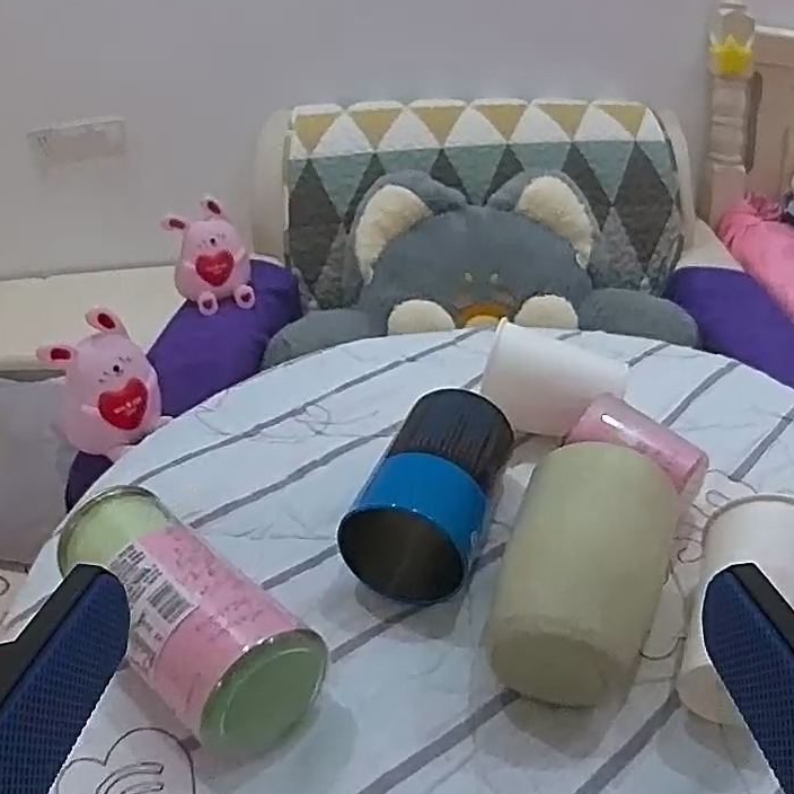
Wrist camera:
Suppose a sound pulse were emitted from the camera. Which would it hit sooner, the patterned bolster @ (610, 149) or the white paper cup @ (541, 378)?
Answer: the white paper cup
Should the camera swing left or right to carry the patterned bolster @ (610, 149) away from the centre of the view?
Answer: left
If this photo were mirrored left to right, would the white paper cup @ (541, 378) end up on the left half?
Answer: yes
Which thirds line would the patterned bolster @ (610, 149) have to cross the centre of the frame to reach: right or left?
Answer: left
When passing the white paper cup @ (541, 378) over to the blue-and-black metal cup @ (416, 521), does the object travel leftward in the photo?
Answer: yes
